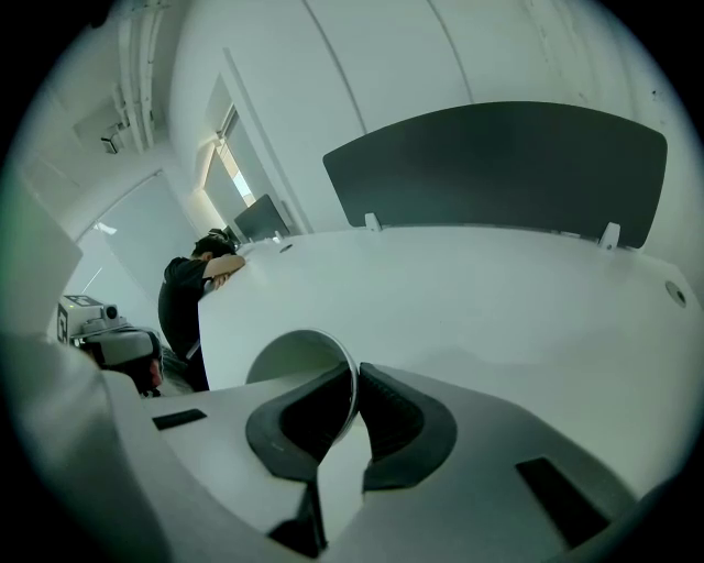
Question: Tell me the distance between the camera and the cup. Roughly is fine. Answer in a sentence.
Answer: The depth is 130 mm.

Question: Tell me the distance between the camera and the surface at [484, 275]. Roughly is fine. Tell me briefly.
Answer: 231 mm from the camera.

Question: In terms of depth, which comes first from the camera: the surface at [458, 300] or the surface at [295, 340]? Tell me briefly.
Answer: The surface at [295, 340], by the look of it.

